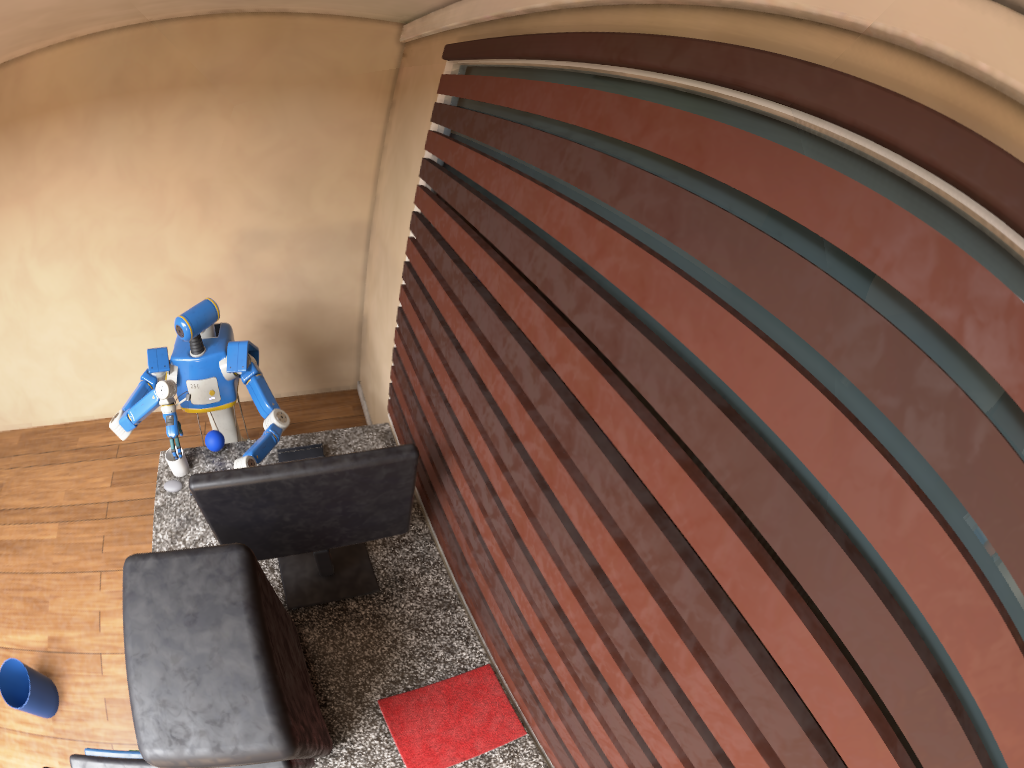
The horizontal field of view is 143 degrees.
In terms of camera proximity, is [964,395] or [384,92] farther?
[384,92]

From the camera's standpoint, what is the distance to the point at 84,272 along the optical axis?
1.501m

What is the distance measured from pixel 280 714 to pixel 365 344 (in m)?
2.566

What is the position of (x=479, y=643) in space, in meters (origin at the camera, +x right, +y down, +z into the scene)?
(-0.117, 0.937, 1.280)

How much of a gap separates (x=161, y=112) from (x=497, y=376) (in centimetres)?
237.1

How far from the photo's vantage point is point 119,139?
121.5 cm

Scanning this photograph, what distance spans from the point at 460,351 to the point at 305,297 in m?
1.921

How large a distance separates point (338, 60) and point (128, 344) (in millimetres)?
2290

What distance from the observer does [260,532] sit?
98.0cm

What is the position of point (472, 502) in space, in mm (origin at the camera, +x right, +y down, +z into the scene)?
(-115, 346, 1164)

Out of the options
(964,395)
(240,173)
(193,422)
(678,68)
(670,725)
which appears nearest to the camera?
(964,395)

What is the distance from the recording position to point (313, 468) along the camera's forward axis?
3.076 feet

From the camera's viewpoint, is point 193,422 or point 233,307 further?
point 193,422

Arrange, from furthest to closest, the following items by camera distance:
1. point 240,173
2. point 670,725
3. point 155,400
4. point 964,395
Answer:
point 240,173
point 155,400
point 670,725
point 964,395

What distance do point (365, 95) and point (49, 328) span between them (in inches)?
105.00

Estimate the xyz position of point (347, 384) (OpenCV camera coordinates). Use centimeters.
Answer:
(-133.5, 0.4, 315.8)

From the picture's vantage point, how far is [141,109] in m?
1.196

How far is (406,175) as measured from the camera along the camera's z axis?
5.640 ft

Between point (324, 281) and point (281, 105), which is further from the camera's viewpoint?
point (324, 281)

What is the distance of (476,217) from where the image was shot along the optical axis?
0.962 meters

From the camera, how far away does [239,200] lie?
1.875m

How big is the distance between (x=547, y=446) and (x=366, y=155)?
218.2 centimetres

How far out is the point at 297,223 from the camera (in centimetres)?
216.1
